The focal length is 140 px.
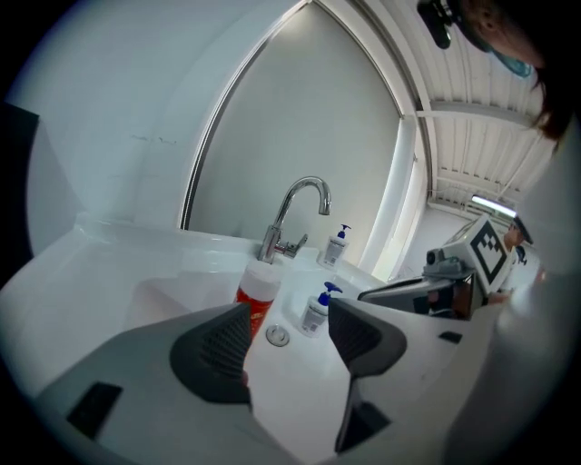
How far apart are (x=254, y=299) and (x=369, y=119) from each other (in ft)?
4.327

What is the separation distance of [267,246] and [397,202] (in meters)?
1.476

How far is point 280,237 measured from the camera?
1.258ft

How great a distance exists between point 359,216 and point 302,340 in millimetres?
1007

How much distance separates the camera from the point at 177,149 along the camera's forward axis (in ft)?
0.723

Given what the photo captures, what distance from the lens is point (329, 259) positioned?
56.2cm

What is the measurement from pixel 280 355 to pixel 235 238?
328 millimetres

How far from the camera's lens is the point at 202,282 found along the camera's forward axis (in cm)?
24.4

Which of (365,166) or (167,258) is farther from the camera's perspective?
(365,166)

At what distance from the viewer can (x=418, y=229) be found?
2.331 meters

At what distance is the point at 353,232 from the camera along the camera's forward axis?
1.089 meters

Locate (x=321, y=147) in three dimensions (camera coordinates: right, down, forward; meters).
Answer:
(0.157, -0.437, 0.623)

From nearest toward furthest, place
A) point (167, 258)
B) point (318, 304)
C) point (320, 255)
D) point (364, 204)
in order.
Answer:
point (167, 258) → point (318, 304) → point (320, 255) → point (364, 204)

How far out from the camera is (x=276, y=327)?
13.27 inches

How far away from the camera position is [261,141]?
455 millimetres

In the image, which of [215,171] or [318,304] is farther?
[215,171]

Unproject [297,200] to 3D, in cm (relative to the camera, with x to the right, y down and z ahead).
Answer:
(3.0, -15.7, 64.2)
